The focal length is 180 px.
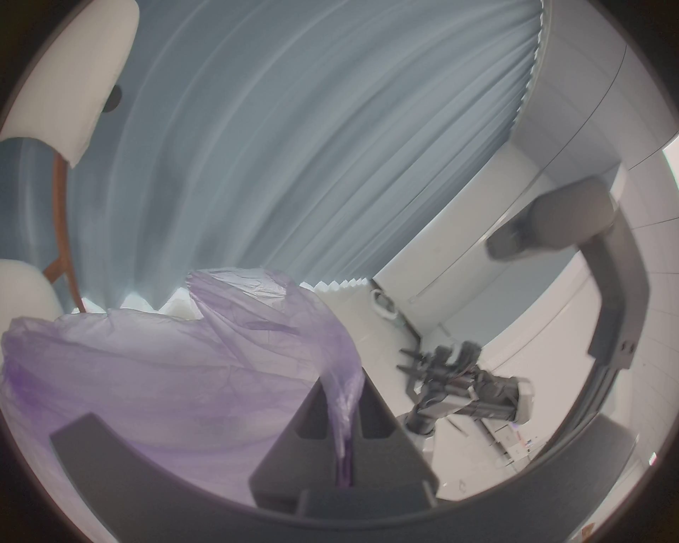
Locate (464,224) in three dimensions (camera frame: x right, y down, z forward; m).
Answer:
(1.471, -0.568, 1.863)

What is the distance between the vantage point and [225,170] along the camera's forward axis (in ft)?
1.32

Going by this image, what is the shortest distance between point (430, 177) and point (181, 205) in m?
1.33

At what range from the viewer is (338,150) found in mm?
561

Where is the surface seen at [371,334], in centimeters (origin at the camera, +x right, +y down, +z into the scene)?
(28.0, 54.5, 154.2)

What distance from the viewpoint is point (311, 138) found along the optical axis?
408 mm

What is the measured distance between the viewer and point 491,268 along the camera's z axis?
5.764 ft

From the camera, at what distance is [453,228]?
6.326ft

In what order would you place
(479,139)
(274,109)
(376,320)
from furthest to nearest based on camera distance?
(376,320) → (479,139) → (274,109)

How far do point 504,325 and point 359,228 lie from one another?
1250 millimetres

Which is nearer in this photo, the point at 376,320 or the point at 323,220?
the point at 323,220

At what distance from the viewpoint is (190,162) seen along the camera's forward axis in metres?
0.28

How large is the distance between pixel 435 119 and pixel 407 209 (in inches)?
28.89

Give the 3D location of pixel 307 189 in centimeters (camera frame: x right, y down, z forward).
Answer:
(-11.4, -30.3, 62.9)

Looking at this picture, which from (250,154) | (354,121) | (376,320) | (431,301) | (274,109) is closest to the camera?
(274,109)

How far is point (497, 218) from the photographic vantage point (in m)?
1.66

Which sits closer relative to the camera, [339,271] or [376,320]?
[339,271]

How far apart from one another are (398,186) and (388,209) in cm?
19.4

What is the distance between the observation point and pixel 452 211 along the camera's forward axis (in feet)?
6.24

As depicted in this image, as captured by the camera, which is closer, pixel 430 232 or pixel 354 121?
pixel 354 121

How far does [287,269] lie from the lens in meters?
0.97

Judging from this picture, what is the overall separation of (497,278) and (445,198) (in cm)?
111.7

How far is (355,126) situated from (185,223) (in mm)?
603
